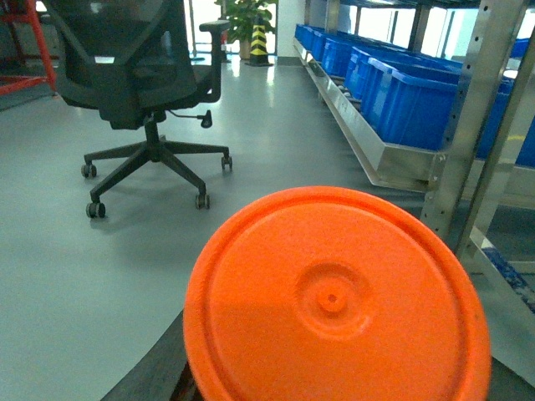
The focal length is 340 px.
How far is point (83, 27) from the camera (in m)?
1.00
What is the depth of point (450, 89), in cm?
75.3
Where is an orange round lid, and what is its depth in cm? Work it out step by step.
Pixel: (323, 296)
Edge pixels: (186, 294), (476, 294)
Size in pixels = 476 - 186 = 290 px
Real size ≈ 5.5 cm
Depth = focal length × real size / size in pixels = 340 × 5.5 / 290 = 6.4 cm
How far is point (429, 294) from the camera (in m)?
0.06
